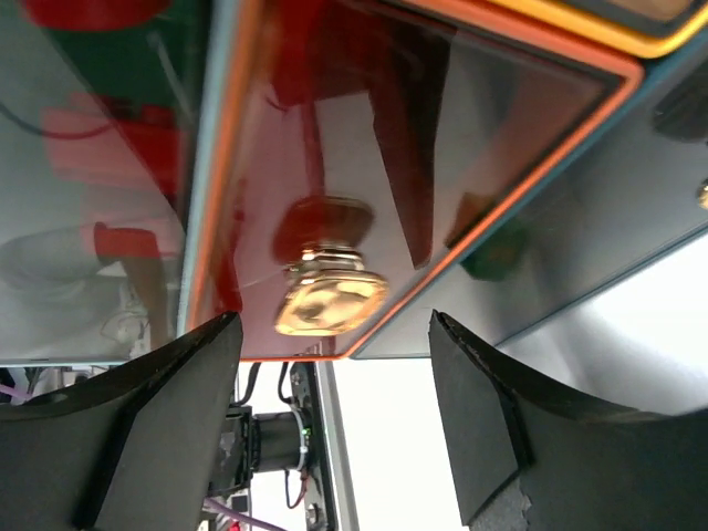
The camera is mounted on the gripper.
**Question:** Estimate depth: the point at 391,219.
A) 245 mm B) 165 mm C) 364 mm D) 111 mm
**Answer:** D) 111 mm

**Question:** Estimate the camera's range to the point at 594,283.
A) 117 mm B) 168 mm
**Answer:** B) 168 mm

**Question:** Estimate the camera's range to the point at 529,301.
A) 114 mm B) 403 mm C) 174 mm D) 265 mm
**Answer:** C) 174 mm

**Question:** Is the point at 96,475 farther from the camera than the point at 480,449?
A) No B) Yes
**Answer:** A) No

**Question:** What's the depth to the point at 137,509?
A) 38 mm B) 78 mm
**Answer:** B) 78 mm

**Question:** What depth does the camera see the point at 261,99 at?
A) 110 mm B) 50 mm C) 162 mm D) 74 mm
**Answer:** D) 74 mm

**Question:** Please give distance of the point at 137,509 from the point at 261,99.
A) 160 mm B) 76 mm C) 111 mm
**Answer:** B) 76 mm

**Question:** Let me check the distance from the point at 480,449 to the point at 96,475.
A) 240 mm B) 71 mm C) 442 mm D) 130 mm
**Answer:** B) 71 mm

